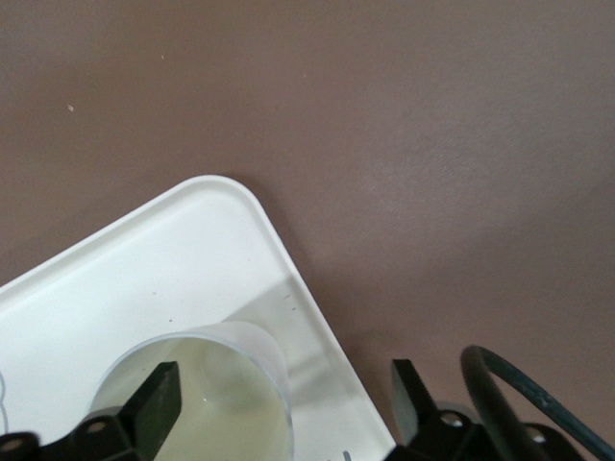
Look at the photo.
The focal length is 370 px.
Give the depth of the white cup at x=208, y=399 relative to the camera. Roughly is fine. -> It's about 21 cm away.
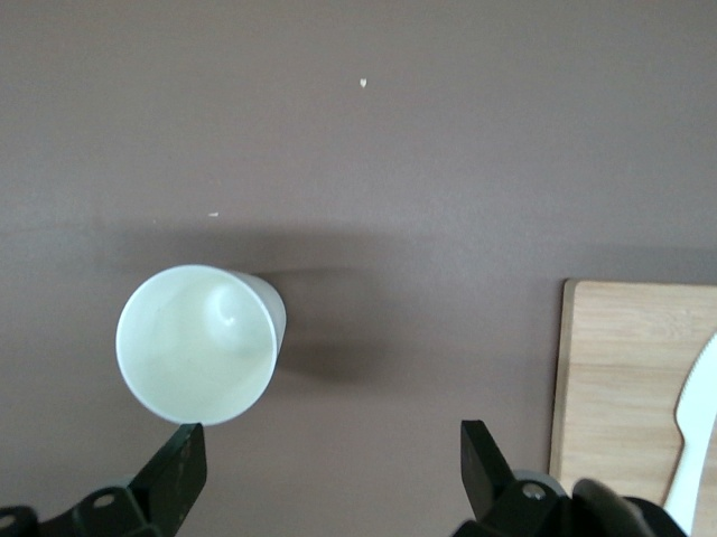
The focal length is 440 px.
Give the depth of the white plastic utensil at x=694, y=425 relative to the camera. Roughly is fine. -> It's about 26 cm away.
